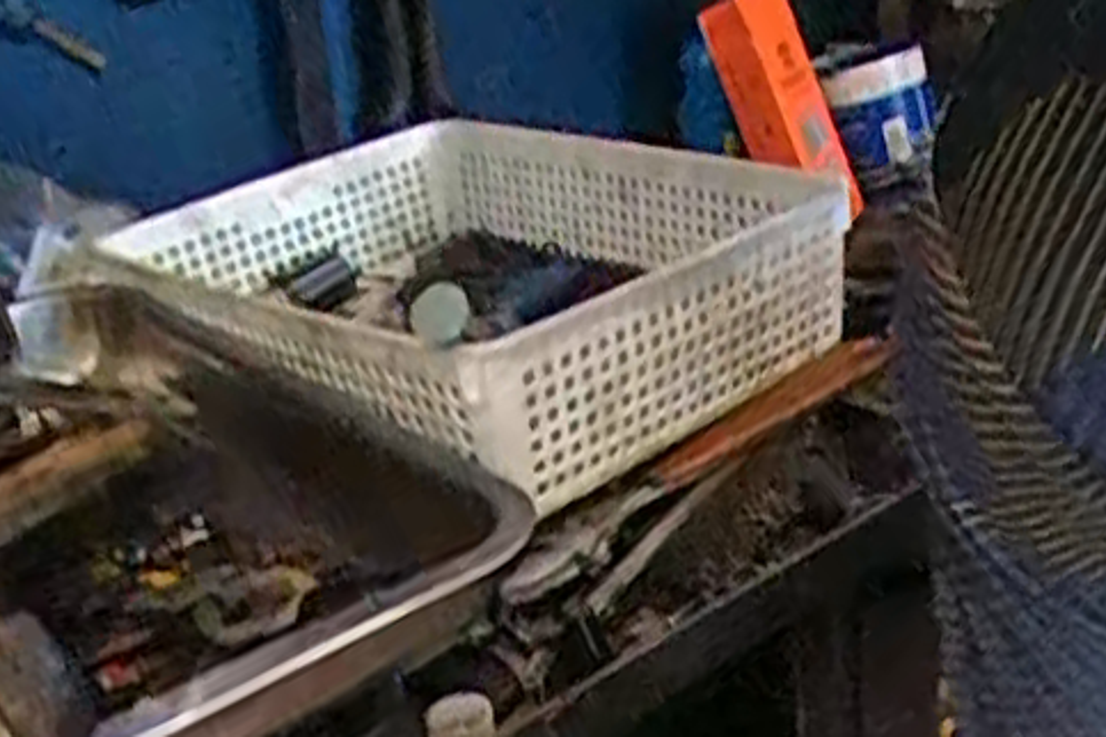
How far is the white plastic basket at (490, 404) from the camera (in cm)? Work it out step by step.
Edge pixels: (95, 242), (834, 344)
Real span: about 38.3 cm
Span in pixels = sqrt((834 - 95)^2 + (344 - 242)^2) = 746 px
Focal length: about 1380 px
Distance from the camera = focal length * real span / span in pixels = 1380 * 38.3 / 746 = 70.8 cm
